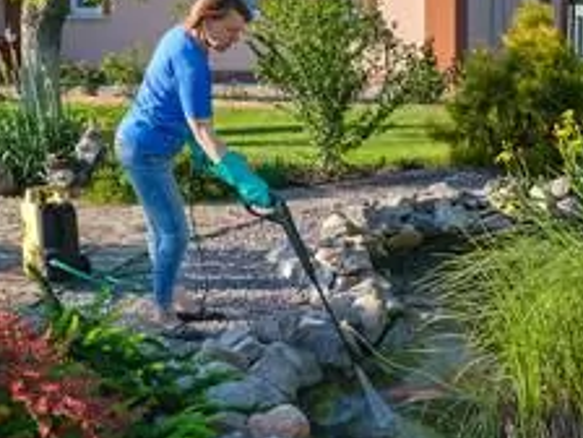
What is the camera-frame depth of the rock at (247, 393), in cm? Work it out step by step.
Opposite edges: (209, 403), (276, 387)
Real size across the line of sight ≈ 24.0 cm
Size in pixels = √((276 − 209)² + (403 − 387)²) = 69 px
Focal length ≈ 1170 px
Depth = focal length × real size ÷ size in pixels = 1170 × 24.0 ÷ 69 = 407.0 cm
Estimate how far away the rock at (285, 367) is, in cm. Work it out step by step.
Opposite edges: (266, 346), (320, 381)
Real size across the line of sight ≈ 25.3 cm
Size in pixels = √((320 − 266)² + (381 − 346)²) = 64 px
Depth = focal length × real size ÷ size in pixels = 1170 × 25.3 ÷ 64 = 462.5 cm
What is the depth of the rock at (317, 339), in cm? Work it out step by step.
Opposite edges: (296, 323), (350, 361)
Real size across the line of sight ≈ 27.7 cm
Size in pixels = √((350 − 296)² + (361 − 323)²) = 66 px
Depth = focal length × real size ÷ size in pixels = 1170 × 27.7 ÷ 66 = 491.0 cm
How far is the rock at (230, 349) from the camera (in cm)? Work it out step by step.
Opposite edges: (203, 341), (261, 355)
Real size across the line of sight ≈ 23.3 cm
Size in pixels = √((261 − 203)² + (355 − 341)²) = 60 px
Depth = focal length × real size ÷ size in pixels = 1170 × 23.3 ÷ 60 = 454.4 cm
